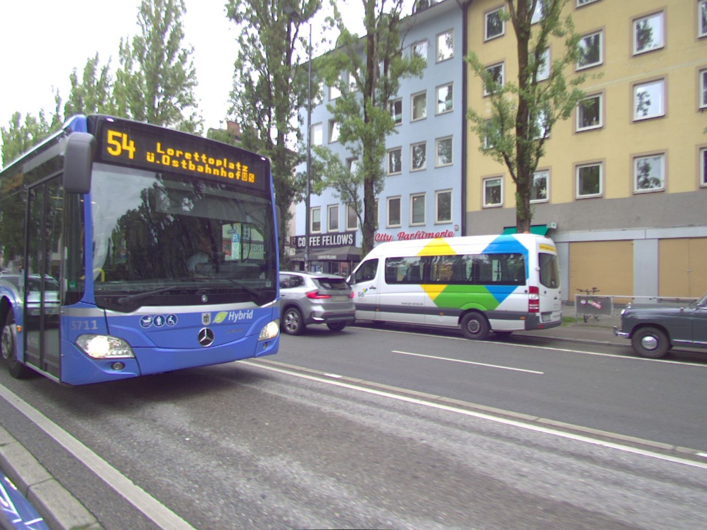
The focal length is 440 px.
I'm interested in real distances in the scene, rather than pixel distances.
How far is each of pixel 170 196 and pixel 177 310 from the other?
1353 mm

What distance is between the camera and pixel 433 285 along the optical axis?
11.7 meters

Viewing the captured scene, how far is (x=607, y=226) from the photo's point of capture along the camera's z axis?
19186 mm

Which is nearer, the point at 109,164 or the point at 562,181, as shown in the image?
the point at 109,164

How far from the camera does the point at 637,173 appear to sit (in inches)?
734

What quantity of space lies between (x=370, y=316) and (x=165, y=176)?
6.68 m

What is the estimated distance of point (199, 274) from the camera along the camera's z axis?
5539 mm

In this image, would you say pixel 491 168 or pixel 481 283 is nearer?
pixel 481 283

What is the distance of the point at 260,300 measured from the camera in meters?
5.88

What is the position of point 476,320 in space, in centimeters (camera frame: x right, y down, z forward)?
(302, 132, 1088)

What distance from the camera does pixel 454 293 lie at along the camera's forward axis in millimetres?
11281

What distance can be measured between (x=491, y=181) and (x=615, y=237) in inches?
251

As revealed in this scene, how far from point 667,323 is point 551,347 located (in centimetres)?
225

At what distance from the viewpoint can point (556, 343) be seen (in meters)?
10.7

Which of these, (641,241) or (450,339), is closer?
(450,339)

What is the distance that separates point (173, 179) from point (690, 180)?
19641 mm

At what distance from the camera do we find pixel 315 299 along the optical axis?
10.7m

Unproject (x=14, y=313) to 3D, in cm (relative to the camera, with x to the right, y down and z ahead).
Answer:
(-413, 58, 533)

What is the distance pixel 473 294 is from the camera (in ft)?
35.8

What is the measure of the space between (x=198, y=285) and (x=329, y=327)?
5540 millimetres

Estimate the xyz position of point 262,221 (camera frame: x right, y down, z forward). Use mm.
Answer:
(-1255, -583, 6073)

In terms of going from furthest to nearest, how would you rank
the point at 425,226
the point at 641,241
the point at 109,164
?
the point at 425,226 → the point at 641,241 → the point at 109,164

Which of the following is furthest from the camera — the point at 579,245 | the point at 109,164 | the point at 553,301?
the point at 579,245
